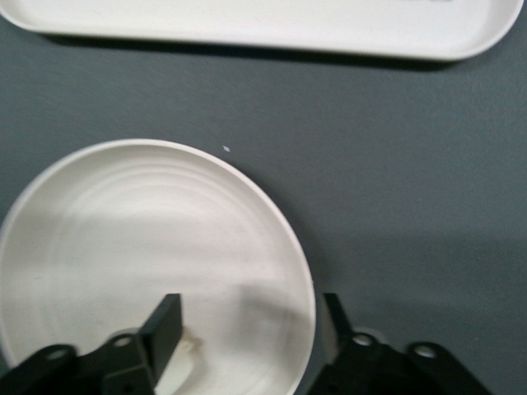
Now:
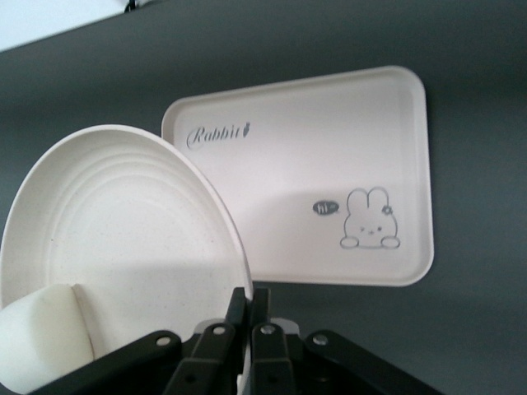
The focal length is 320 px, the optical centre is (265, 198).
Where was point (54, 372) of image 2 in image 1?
out of view
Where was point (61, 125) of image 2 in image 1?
out of view
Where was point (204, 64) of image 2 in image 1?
out of view
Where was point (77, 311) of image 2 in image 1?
out of view
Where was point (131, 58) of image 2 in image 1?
out of view
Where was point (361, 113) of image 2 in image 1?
out of view
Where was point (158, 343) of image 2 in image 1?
on the gripper
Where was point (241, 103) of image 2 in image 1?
out of view
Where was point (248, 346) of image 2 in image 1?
on the gripper
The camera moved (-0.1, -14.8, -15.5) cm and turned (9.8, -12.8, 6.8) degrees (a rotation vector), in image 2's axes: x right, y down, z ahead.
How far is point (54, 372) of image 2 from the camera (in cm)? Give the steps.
Match in image 1: out of view, so can't triangulate
Depth ≈ 18.9 cm
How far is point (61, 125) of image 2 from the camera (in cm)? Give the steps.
Match in image 1: out of view, so can't triangulate
Depth ≈ 48.3 cm
